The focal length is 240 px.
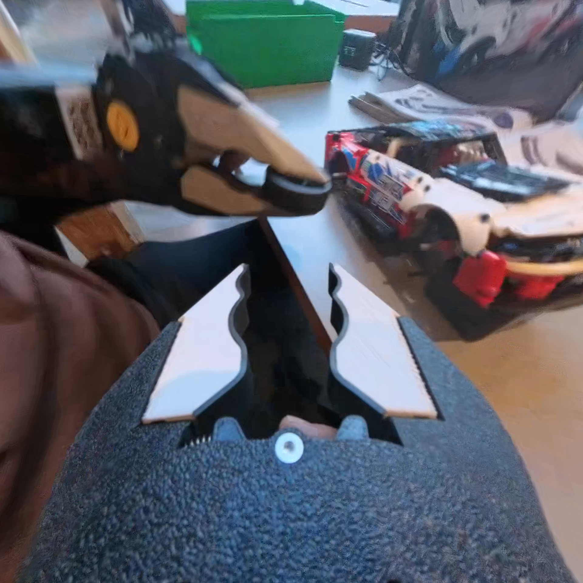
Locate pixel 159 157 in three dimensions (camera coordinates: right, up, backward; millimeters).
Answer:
(-91, 92, -169)

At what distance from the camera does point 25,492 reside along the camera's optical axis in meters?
0.127

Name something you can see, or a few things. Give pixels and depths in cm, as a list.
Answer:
- wheel [296,194]: 14.5 cm
- table [315,126]: 42.2 cm
- green bin [264,41]: 45.9 cm

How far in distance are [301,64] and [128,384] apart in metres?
0.674

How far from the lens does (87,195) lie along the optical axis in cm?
24.8

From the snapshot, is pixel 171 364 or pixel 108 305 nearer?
pixel 171 364

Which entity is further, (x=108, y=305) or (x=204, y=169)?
(x=108, y=305)

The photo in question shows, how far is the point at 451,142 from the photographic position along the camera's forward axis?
0.665ft

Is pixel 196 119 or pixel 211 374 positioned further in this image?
pixel 196 119

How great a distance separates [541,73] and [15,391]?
72.1 cm

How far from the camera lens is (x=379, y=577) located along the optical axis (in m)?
0.037

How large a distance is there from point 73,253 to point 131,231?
11.53 inches

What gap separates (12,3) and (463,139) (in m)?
5.628

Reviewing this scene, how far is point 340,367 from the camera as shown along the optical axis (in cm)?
7.4

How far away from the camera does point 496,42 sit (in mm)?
431

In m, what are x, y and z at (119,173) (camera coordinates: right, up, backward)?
(-0.136, 0.093, -0.193)

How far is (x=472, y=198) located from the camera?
16.4cm

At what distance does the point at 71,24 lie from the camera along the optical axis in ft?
9.763
